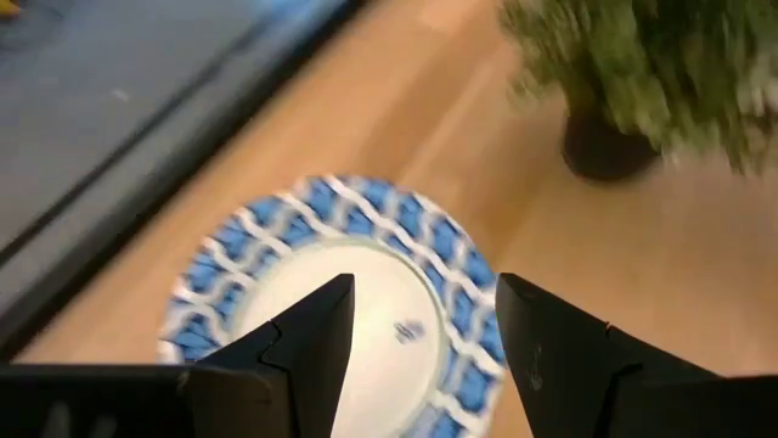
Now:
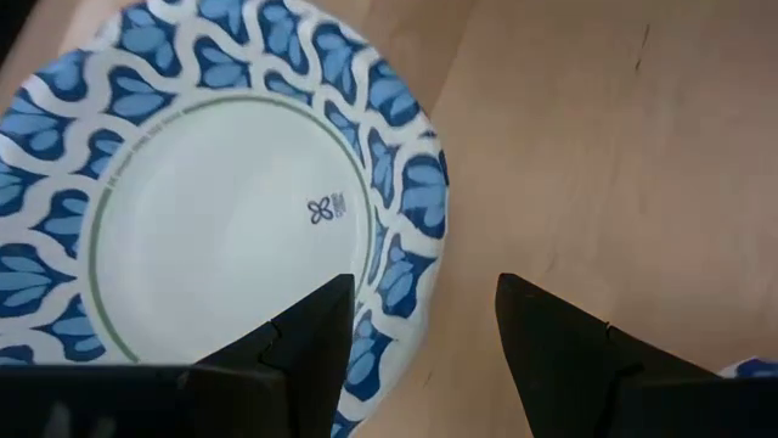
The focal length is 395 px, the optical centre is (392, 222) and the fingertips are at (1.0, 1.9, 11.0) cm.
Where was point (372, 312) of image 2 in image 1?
[450, 411]
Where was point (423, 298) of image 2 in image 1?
[491, 405]
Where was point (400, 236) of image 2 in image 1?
[478, 362]
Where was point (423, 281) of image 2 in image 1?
[492, 393]
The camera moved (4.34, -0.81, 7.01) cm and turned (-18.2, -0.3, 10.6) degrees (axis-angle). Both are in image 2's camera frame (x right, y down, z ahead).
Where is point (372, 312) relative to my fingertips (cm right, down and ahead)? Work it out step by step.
Match in image 1: (450, 411)
Lens distortion: small
With the camera's turn undone = (450, 411) rotated by (18.2, 0.3, -10.6) degrees = (467, 261)
Disparity in x = 467 - 372 = 95 px
Pixels from centre = 467 - 392 = 75 px
Depth = (focal length × move right - pixels from centre × move ahead) / disparity = (395 × 4.34 - 75 × 7.01) / 95 = (1714.3 - 525.75) / 95 = 1188.55 / 95 = 12.5 cm
Right of the camera = (x - centre x) × depth / focal length = (372 - 392) × 12.5 / 395 = -0.6 cm
Down from the camera = (y - centre y) × depth / focal length = (312 - 222) × 12.5 / 395 = 2.8 cm
From the fingertips = (right, down, depth) - fingertips = (-0.6, 2.8, 12.5) - (1.0, 1.9, 11.0) = (-1.6, 0.9, 1.5) cm
If I closed now, would that point be between the fingertips? maybe
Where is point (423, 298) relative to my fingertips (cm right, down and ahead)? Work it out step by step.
Match in image 1: (491, 405)
Lens distortion: small
With the camera's turn undone = (491, 405) rotated by (18.2, 0.3, -10.6) degrees = (504, 250)
Disparity in x = 504 - 423 = 81 px
Pixels from centre = 504 - 392 = 112 px
Depth = (focal length × move right - pixels from centre × move ahead) / disparity = (395 × 4.34 - 112 × 7.01) / 81 = (1714.3 - 785.12) / 81 = 929.18 / 81 = 11.5 cm
Right of the camera = (x - centre x) × depth / focal length = (423 - 392) × 11.5 / 395 = 0.9 cm
Down from the camera = (y - centre y) × depth / focal length = (298 - 222) × 11.5 / 395 = 2.2 cm
From the fingertips = (right, down, depth) - fingertips = (0.9, 2.2, 11.5) - (1.0, 1.9, 11.0) = (-0.1, 0.3, 0.5) cm
If I closed now, would that point be between the fingertips? yes
